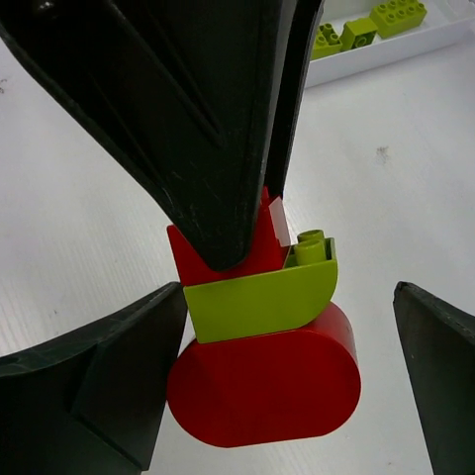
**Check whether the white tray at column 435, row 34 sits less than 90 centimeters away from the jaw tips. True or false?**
True

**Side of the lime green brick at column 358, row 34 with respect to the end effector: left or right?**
Right

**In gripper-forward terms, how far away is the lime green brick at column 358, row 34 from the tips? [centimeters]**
34 centimeters

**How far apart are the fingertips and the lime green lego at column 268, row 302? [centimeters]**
4 centimeters

